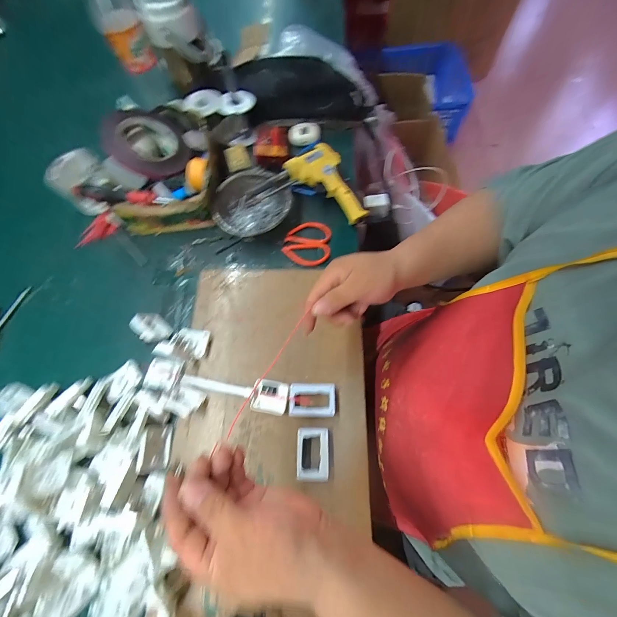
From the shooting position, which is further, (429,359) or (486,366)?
(429,359)

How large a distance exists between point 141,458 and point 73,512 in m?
0.09

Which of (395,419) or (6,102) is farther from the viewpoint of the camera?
(6,102)

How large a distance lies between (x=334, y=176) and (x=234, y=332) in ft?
1.00

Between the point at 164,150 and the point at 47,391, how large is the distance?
421mm

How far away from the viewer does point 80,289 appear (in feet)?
1.55

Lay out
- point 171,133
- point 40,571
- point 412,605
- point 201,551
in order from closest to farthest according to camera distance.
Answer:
point 201,551
point 412,605
point 40,571
point 171,133

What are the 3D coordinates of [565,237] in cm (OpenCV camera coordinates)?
(21.5, -5.9, 24.0)

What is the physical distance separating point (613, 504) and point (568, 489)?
2.1 cm

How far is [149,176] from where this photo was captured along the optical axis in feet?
1.52

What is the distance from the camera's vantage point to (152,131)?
488 millimetres

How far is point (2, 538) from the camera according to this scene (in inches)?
13.85

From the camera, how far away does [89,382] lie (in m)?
0.41

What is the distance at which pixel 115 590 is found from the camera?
316mm

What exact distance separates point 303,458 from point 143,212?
437mm

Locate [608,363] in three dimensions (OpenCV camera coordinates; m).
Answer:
(0.186, 0.034, 0.178)

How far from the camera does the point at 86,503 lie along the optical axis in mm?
343

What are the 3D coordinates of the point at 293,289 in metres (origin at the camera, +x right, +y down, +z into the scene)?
(-0.024, -0.030, 0.458)

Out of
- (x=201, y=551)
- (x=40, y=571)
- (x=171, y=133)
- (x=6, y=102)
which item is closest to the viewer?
(x=201, y=551)

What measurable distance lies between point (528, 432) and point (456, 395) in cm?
6.3

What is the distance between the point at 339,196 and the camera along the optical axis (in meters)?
0.48

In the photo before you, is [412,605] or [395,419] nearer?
[412,605]

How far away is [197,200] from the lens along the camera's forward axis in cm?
45.3
